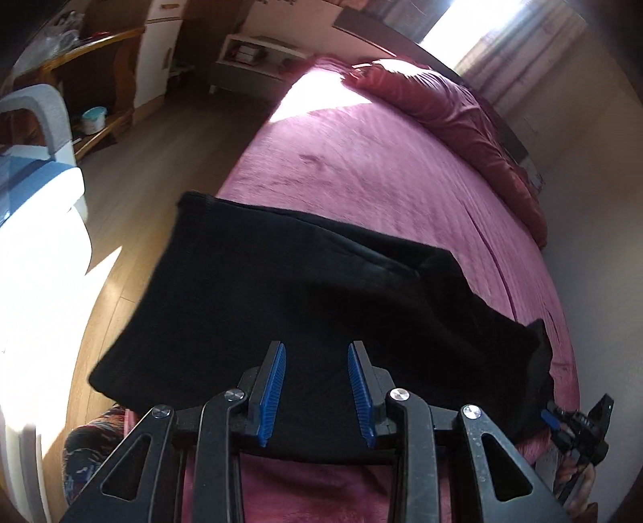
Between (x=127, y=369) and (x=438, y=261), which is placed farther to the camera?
(x=438, y=261)

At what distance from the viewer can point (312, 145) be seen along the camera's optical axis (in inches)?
13.81

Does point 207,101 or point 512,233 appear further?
point 207,101

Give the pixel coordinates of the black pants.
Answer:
(322, 289)

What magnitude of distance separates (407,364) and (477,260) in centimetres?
31.8

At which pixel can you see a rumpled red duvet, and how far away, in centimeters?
[462, 109], 80.0 centimeters

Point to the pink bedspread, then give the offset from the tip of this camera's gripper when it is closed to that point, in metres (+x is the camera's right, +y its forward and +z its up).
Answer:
(361,169), offset (0.074, 0.236, 0.213)

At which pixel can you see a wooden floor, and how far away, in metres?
(173, 160), 0.790 metres

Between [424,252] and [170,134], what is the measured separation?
117.9 centimetres

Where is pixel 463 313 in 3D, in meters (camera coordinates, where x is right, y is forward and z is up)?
(0.177, 0.259, -0.040)

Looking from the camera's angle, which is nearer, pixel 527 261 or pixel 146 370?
pixel 146 370

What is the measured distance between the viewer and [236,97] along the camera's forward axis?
119.0cm

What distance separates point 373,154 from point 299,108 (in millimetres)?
185

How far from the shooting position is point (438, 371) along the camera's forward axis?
8.62 inches

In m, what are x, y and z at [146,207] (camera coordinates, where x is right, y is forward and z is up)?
(-0.564, 0.658, 0.243)

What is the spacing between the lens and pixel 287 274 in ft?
0.647

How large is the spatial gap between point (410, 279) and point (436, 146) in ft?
2.555

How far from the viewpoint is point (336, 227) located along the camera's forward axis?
0.240m

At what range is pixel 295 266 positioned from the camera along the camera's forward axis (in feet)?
0.667

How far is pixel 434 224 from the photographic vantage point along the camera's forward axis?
0.377m

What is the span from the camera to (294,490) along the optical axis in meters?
0.132
